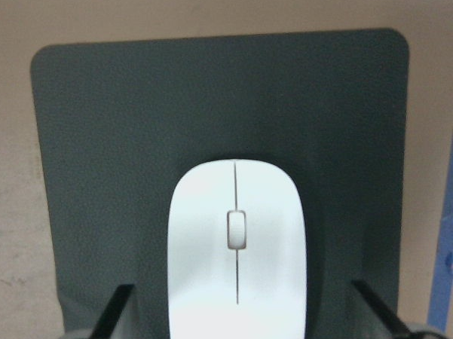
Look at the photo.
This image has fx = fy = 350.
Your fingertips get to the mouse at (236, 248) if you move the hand 2mm left, 26mm up and 15mm back.
